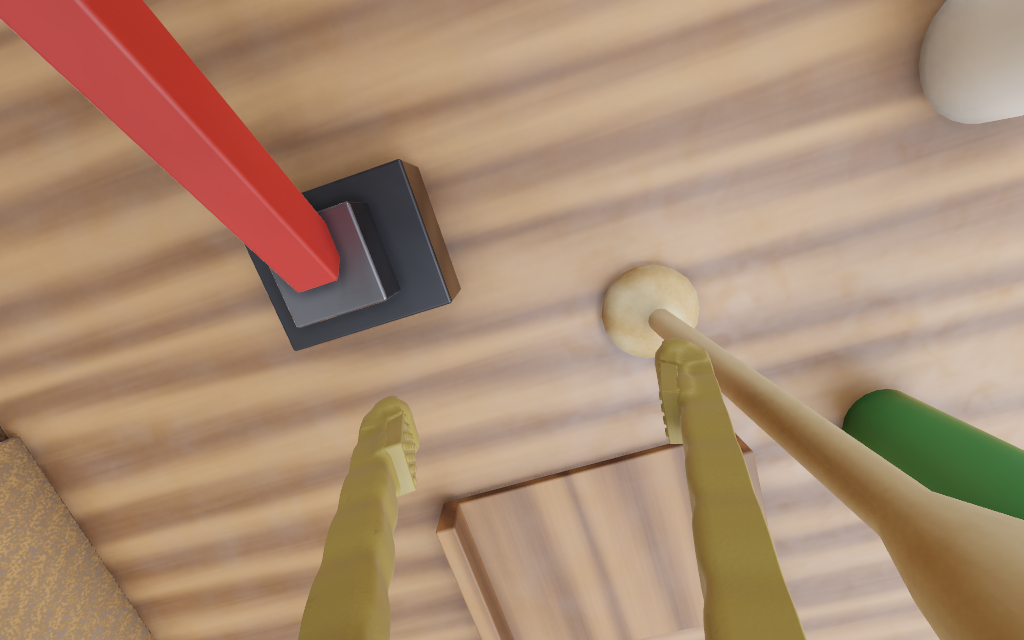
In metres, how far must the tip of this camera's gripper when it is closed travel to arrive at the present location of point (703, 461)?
0.085

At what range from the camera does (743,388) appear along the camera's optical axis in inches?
6.45

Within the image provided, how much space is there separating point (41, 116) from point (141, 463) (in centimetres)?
26.4

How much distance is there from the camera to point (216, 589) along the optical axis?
38.2 centimetres

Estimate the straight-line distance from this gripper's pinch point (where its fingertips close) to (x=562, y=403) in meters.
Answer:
0.165

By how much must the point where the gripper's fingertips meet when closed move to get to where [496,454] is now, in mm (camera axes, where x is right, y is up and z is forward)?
(-21, -78, 171)

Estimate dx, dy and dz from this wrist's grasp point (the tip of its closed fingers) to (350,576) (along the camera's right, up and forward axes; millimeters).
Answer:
(-40, -20, -88)

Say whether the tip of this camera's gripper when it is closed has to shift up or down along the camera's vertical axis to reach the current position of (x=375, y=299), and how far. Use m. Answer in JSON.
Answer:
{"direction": "up", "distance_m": 0.042}

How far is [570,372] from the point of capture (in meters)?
0.322

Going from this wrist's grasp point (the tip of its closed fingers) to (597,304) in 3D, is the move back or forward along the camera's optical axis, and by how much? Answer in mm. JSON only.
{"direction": "forward", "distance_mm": 138}

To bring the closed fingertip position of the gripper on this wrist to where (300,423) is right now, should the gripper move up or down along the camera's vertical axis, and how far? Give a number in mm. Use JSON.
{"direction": "down", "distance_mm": 52}

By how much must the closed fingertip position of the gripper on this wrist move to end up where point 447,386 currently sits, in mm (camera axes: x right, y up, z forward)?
(-58, -21, 157)

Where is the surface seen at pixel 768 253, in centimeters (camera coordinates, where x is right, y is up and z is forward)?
(18.0, 4.7, 29.7)

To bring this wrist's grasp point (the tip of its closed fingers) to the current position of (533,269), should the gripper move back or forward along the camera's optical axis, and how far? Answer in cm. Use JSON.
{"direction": "forward", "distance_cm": 13.3}

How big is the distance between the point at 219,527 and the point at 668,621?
39.8 centimetres

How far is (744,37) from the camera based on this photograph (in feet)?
0.866

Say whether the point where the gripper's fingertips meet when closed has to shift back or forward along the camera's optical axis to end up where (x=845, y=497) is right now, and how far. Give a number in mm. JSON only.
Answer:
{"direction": "back", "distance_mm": 59}

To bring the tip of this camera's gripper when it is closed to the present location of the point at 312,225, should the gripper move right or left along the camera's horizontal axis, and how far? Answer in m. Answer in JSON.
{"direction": "left", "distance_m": 0.107}

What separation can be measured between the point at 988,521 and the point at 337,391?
33.8 centimetres

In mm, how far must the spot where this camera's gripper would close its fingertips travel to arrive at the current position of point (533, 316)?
145
